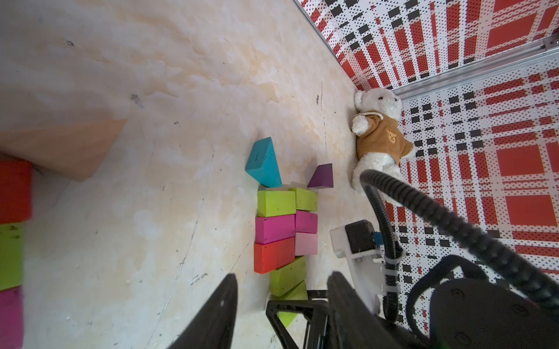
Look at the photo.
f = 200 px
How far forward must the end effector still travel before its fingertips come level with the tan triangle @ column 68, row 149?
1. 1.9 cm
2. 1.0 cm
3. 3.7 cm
3
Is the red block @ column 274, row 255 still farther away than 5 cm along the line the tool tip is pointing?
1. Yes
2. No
1
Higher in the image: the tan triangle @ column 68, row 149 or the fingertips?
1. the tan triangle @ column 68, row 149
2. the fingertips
1
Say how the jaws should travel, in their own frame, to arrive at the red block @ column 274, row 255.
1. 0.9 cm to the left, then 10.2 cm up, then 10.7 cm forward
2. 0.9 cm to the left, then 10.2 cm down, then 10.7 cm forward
2
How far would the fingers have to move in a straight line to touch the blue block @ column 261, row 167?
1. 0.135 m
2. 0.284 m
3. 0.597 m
1
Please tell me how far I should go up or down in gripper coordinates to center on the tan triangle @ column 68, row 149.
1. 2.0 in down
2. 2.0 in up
2
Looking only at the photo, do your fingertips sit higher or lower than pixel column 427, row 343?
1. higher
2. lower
1
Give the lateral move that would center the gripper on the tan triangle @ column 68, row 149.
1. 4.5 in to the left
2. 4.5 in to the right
1
